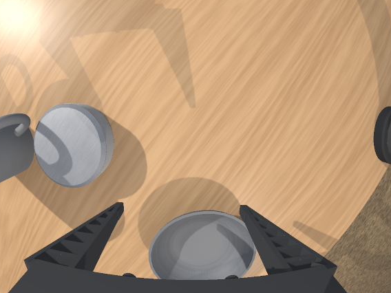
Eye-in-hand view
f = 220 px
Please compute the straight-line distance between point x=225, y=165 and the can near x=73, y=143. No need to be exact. 0.16m.
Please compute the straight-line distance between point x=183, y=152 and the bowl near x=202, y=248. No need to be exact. 0.12m.
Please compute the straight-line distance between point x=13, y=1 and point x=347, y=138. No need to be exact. 0.49m.
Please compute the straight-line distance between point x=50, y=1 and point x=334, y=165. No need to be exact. 0.42m.
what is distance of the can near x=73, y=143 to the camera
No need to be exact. 0.18m.
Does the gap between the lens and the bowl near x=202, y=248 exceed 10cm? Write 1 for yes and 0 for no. 1
